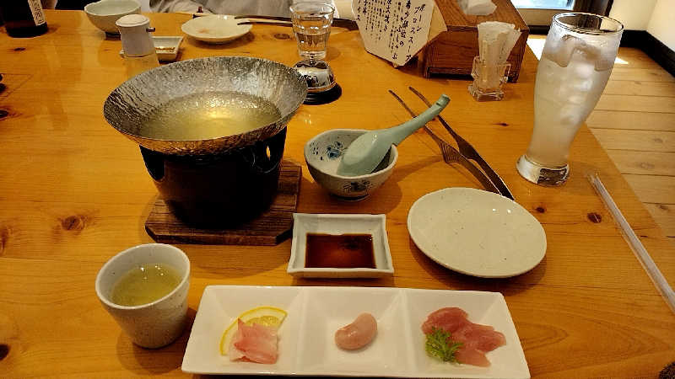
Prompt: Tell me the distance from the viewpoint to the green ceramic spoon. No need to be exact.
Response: 0.63 meters

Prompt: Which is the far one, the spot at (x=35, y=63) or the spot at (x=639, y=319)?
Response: the spot at (x=35, y=63)

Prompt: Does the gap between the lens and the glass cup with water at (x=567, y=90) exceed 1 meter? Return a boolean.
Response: false

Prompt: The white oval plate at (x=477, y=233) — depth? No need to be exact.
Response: 0.59 meters

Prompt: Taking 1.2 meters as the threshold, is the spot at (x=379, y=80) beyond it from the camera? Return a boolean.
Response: false

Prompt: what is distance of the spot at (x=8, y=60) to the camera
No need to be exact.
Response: 0.90 meters

